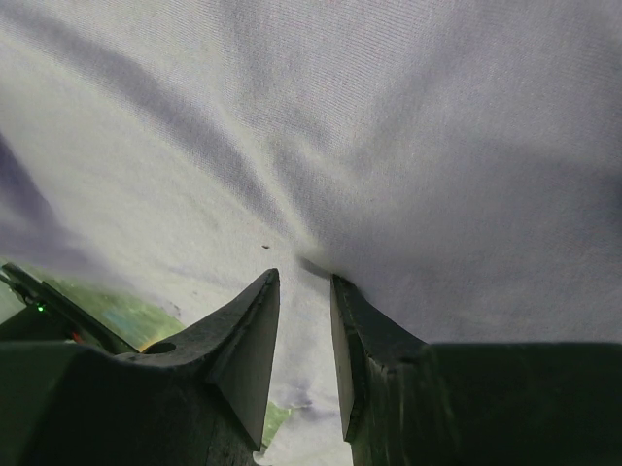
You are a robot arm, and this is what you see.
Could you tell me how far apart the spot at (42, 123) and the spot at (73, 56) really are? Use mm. 71 mm.
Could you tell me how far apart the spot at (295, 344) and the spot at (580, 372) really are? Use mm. 171 mm.
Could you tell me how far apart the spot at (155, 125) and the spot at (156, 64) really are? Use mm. 27 mm.
